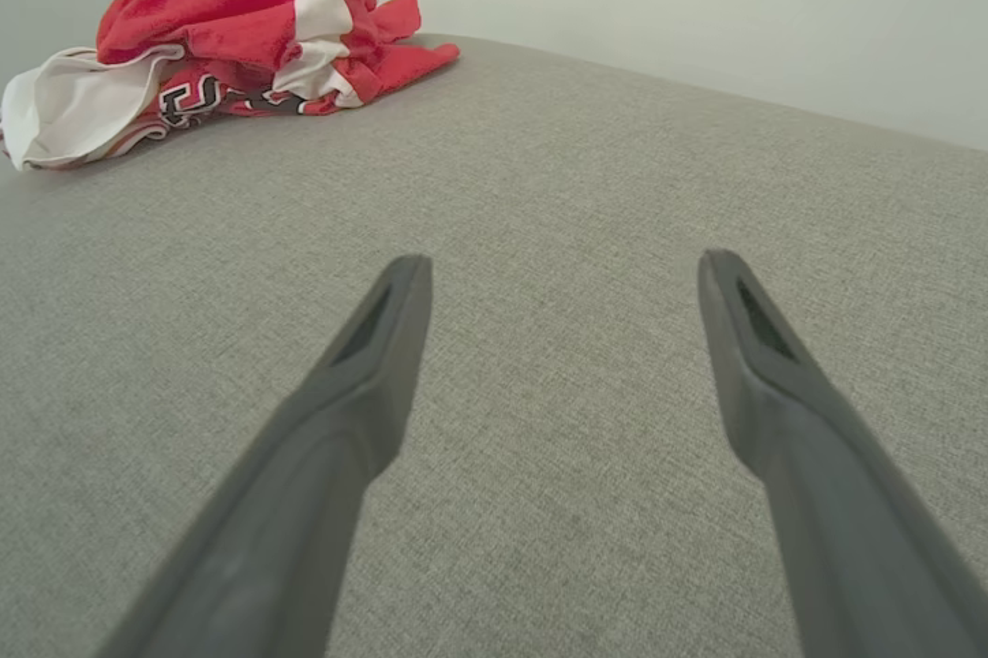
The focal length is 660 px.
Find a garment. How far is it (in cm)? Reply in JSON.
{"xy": [268, 37], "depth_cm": 39.3}
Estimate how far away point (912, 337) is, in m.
0.235
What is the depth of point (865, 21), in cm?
53.9
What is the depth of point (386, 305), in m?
0.098
